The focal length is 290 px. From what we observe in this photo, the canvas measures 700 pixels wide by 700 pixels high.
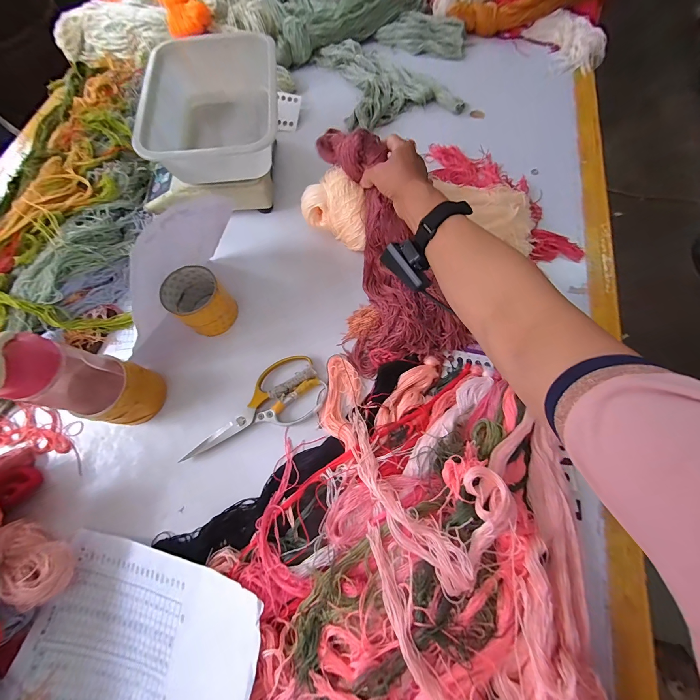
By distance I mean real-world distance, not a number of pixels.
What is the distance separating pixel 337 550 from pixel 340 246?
452mm

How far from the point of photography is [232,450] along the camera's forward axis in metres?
0.42

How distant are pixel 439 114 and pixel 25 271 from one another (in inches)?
32.40

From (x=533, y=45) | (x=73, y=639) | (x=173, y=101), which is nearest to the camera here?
(x=73, y=639)

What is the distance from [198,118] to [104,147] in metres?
0.17

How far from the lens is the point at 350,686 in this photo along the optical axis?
0.28 meters

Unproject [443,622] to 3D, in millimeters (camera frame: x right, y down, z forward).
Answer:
(91, 266, 288)

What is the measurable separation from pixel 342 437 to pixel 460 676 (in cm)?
25.2

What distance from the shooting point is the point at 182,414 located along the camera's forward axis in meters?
0.44

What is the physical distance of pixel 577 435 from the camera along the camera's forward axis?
0.620 feet

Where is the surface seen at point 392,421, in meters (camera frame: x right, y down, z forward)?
(0.058, 0.096, 0.398)

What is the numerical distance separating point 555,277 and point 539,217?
0.12 meters

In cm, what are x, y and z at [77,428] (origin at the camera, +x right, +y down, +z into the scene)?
(-39.6, 11.5, 42.9)

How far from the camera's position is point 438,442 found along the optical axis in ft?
1.23

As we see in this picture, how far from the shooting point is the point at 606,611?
0.35 meters

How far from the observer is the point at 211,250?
48.5 cm

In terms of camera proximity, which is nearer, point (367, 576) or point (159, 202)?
point (367, 576)

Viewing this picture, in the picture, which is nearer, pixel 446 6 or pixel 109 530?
pixel 109 530

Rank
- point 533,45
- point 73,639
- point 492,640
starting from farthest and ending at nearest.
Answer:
1. point 533,45
2. point 73,639
3. point 492,640

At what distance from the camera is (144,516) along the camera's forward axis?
0.39 meters

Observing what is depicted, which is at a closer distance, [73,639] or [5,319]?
[73,639]

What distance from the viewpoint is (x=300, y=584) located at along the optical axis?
1.026 ft

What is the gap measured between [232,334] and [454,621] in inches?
18.00
